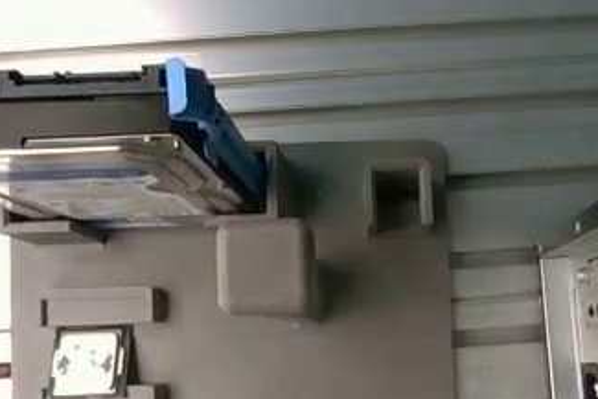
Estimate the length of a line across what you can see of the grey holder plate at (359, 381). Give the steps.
Physical size ≈ 21.7 cm
Edges: (13, 360), (451, 349)
Size in pixels = √((451 − 13)² + (360 − 349)²) = 438 px
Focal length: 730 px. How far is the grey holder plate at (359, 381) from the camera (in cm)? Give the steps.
Distance from the camera = focal length × physical size ÷ size in pixels = 730 × 21.7 ÷ 438 = 36.2 cm
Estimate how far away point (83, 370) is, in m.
0.348
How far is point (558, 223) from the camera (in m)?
0.372
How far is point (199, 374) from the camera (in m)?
0.359
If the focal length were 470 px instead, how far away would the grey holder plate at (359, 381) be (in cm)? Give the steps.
Distance from the camera = focal length × physical size ÷ size in pixels = 470 × 21.7 ÷ 438 = 23.3 cm
